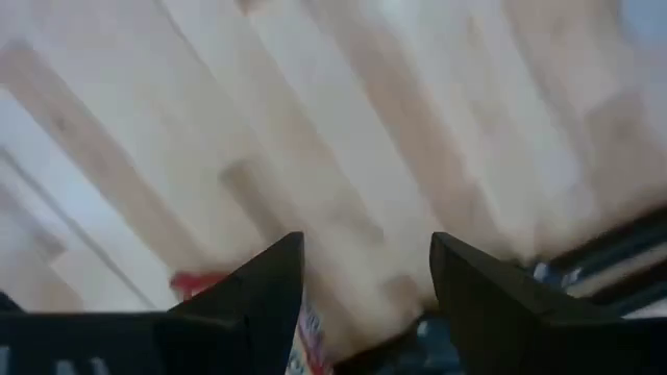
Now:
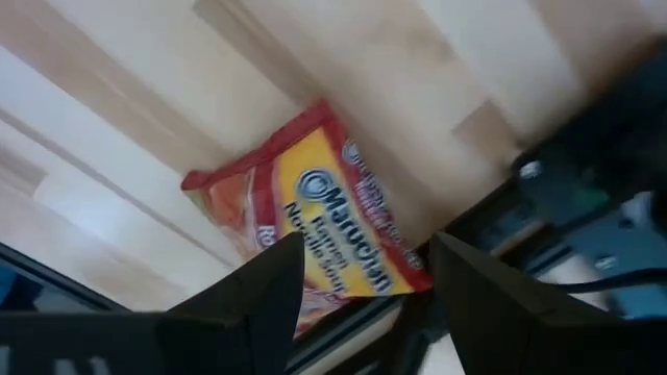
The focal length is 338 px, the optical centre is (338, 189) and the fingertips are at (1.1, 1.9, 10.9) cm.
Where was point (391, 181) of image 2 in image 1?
[326, 308]
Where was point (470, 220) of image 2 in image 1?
[378, 352]
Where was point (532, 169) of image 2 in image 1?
[422, 330]
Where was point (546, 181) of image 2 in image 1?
[433, 340]
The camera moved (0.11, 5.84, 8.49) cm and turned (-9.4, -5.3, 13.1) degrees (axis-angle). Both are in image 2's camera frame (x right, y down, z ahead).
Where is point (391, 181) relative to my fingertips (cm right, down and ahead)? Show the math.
Match in image 1: (326, 308)
Lens distortion: small
With the camera's turn undone = (326, 308) rotated by (9.4, 5.3, -13.1) degrees = (377, 246)
Shift in y = 246 − 181 = 65 px
Pixels from centre = 246 − 189 = 57 px
Depth = (focal length × move down − pixels from centre × move ahead) ÷ shift = (338 × 5.84 − 57 × 8.49) ÷ 65 = (1973.92 − 483.93) ÷ 65 = 1489.99 ÷ 65 = 22.9 cm
Right of the camera = (x − centre x) × depth ÷ focal length = (391 − 338) × 22.9 ÷ 338 = 3.6 cm
Down from the camera = (y − centre y) × depth ÷ focal length = (181 − 189) × 22.9 ÷ 338 = -0.5 cm
From the fingertips = (right, down, depth) − fingertips = (3.6, -0.5, 22.9) − (1.1, 1.9, 10.9) = (2.5, -2.4, 12.0) cm
Between the fingers? no
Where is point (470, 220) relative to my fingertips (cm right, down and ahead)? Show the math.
Match in image 1: (378, 352)
Lens distortion: small
With the camera's turn undone = (378, 352) rotated by (9.4, 5.3, -13.1) degrees = (435, 275)
Shift in y = 275 − 220 = 55 px
Pixels from centre = 275 − 189 = 86 px
Depth = (focal length × move down − pixels from centre × move ahead) ÷ shift = (338 × 5.84 − 86 × 8.49) ÷ 55 = (1973.92 − 730.14) ÷ 55 = 1243.78 ÷ 55 = 22.6 cm
Right of the camera = (x − centre x) × depth ÷ focal length = (470 − 338) × 22.6 ÷ 338 = 8.8 cm
Down from the camera = (y − centre y) × depth ÷ focal length = (220 − 189) × 22.6 ÷ 338 = 2.1 cm
From the fingertips = (right, down, depth) − fingertips = (8.8, 2.1, 22.6) − (1.1, 1.9, 10.9) = (7.7, 0.2, 11.7) cm
Between the fingers? no
